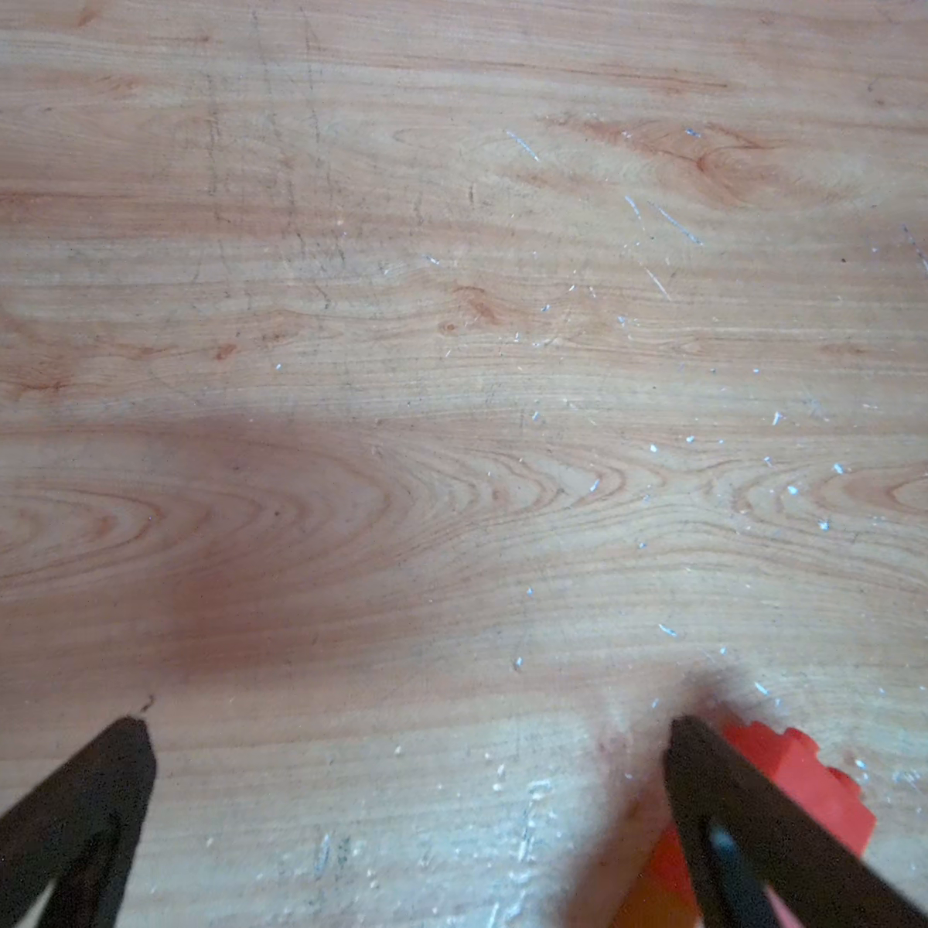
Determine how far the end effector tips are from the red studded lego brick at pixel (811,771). 14.8 centimetres
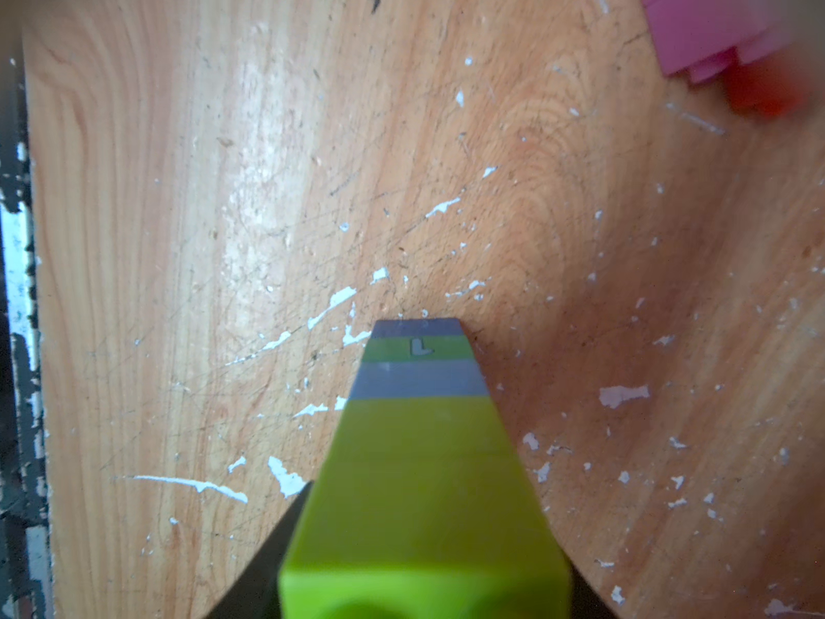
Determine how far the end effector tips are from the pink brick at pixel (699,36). 13.8 centimetres
